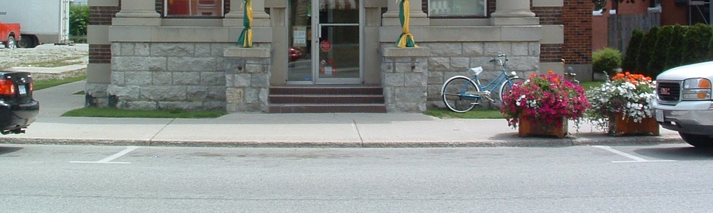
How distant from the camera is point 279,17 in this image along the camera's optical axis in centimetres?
1598

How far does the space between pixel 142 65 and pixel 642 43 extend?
41.4ft

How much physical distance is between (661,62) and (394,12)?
27.1 feet

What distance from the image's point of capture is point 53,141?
38.3 ft

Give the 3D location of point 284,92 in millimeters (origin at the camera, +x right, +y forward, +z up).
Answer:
(-1380, 15516, 265)

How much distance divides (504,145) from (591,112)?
157cm

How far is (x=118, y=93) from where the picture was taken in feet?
50.2

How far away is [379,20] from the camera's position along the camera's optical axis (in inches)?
631

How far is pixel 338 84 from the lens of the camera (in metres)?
16.2

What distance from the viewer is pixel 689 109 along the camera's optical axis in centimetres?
988

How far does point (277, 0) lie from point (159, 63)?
2.60m

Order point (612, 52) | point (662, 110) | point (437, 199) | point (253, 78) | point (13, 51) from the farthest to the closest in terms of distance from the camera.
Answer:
point (13, 51) > point (612, 52) > point (253, 78) > point (662, 110) > point (437, 199)

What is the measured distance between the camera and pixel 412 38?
1482 centimetres

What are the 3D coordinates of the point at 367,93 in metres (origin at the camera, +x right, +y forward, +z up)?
(0.22, 15.60, 0.26)

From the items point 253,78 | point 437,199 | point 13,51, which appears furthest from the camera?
point 13,51

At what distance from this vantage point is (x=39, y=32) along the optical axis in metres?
43.1

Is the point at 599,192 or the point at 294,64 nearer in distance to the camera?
the point at 599,192

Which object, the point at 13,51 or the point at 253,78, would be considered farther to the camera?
the point at 13,51

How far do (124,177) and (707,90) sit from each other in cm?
696

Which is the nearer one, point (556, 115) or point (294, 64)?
point (556, 115)

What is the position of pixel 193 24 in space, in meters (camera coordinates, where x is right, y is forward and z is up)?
(-3.20, 15.80, 1.62)

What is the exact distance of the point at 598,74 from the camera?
71.4 feet

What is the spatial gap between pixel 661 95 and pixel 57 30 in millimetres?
38376
